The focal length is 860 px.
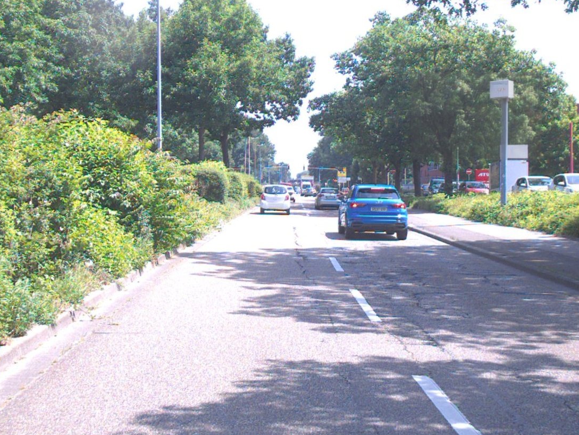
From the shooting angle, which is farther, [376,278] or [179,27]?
[179,27]

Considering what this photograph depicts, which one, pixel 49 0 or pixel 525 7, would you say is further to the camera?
pixel 49 0

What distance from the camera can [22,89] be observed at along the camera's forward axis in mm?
39428

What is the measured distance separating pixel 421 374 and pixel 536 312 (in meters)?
4.27

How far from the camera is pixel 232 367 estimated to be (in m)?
7.51

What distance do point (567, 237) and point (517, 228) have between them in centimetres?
448

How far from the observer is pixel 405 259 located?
18829 millimetres

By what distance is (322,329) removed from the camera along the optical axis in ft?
30.9

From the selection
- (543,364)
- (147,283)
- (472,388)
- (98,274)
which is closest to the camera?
(472,388)

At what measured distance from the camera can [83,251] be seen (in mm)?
11284

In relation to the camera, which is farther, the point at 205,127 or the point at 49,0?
the point at 205,127

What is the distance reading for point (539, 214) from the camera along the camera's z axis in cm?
2891

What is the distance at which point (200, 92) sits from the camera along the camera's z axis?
153 feet

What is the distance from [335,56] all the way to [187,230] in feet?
152

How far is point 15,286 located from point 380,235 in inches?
785

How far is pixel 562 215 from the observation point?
2496 cm

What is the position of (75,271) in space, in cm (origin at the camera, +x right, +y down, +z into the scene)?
(-272, 66, 1087)

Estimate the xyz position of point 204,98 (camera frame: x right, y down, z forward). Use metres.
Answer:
(-4.50, -6.02, 45.17)

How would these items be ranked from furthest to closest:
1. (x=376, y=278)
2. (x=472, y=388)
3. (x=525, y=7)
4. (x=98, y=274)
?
(x=525, y=7) > (x=376, y=278) > (x=98, y=274) > (x=472, y=388)

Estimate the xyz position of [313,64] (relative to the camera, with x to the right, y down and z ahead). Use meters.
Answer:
(1.81, -10.80, 63.47)

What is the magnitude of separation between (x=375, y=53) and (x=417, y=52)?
3391 mm

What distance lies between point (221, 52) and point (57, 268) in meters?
40.0

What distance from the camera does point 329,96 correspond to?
62532mm
